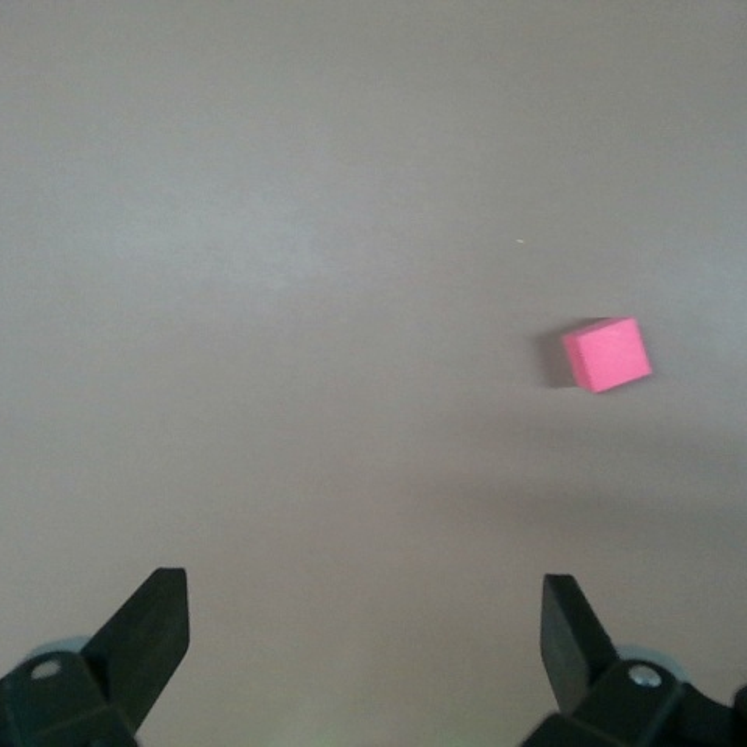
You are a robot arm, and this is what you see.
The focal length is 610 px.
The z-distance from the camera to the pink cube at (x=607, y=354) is 59.6 cm.
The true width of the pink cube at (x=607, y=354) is 7.3 cm.
